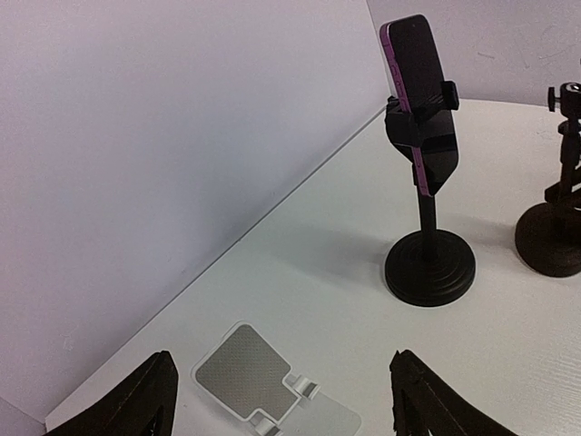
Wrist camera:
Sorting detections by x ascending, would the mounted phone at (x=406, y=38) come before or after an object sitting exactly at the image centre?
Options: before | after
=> after
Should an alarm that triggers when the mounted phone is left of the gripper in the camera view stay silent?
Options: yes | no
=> yes
